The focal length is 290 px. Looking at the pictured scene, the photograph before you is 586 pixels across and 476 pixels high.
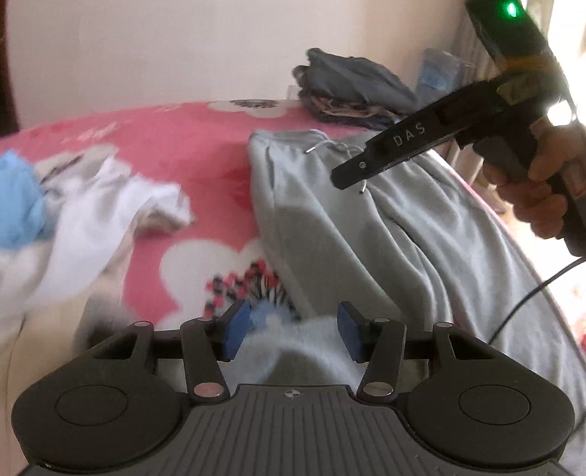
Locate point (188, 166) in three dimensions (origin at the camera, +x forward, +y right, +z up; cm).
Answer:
(43.2, -17.0, 11.6)

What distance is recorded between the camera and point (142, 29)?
3.023 ft

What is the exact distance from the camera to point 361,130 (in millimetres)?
614

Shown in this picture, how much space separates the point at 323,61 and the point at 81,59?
4.016ft

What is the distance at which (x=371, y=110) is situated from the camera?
0.586 m

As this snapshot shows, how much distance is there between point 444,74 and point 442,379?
1.630 meters

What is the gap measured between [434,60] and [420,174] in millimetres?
1227

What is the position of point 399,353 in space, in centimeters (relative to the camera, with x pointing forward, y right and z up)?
(7.9, 3.3, -3.6)

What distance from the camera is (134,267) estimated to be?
0.271 meters

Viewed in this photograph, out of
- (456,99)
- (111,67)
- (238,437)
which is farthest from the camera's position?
(111,67)

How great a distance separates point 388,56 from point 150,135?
1387 mm

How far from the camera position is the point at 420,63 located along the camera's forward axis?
50.81 inches

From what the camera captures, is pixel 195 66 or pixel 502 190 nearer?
pixel 502 190

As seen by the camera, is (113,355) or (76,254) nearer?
(113,355)

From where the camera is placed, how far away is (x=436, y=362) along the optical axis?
0.238 feet

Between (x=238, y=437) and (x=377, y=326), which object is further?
(x=377, y=326)

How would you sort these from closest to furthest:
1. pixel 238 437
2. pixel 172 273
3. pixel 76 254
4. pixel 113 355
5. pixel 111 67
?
pixel 238 437 < pixel 113 355 < pixel 76 254 < pixel 172 273 < pixel 111 67

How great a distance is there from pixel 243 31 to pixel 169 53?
0.370 meters

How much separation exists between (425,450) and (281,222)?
299 mm

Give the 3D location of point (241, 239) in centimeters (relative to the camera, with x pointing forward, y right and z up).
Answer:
(33.5, -6.1, -0.2)

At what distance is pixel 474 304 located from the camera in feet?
0.912

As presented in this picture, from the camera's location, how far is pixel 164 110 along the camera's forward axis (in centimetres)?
60.2

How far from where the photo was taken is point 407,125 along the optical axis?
17.4 centimetres
